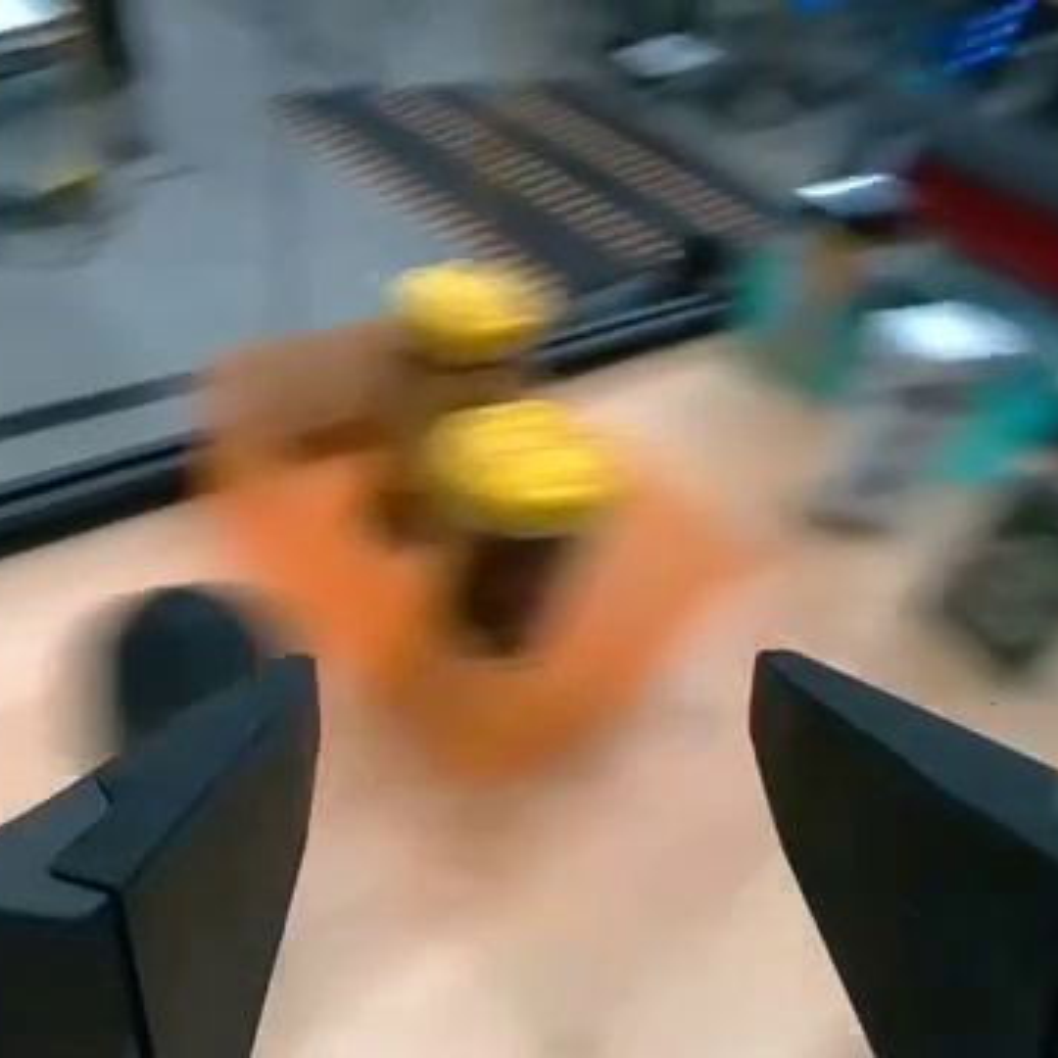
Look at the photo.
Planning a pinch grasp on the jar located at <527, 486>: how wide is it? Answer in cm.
4.3 centimeters
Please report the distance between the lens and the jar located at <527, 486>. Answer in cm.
27.1 centimeters
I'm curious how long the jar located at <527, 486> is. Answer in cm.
6.3 centimeters
